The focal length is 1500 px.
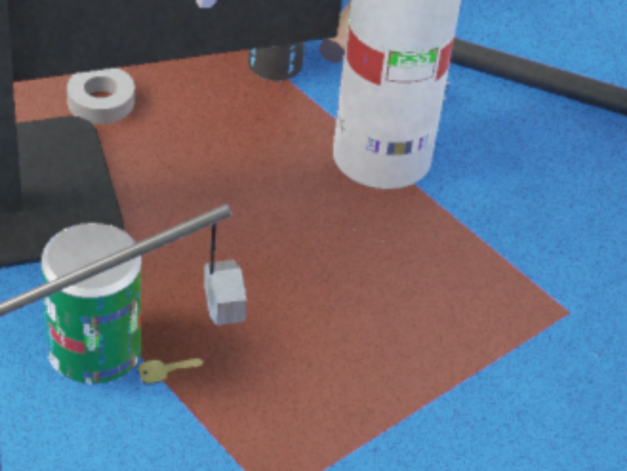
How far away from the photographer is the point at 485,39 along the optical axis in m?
1.49

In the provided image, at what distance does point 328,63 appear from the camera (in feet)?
4.76

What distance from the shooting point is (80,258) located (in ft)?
3.60

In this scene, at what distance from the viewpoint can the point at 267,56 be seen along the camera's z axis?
139.8cm

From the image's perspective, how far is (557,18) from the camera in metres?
1.53

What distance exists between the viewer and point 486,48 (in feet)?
4.73

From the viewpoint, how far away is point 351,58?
126.0cm

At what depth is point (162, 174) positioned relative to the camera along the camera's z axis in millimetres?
1324

